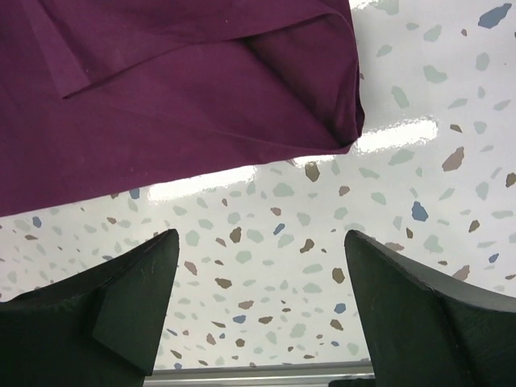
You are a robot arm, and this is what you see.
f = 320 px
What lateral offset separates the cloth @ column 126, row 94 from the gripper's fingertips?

Approximately 11.7 centimetres to the left.

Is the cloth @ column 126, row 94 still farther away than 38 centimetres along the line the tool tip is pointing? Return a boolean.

False

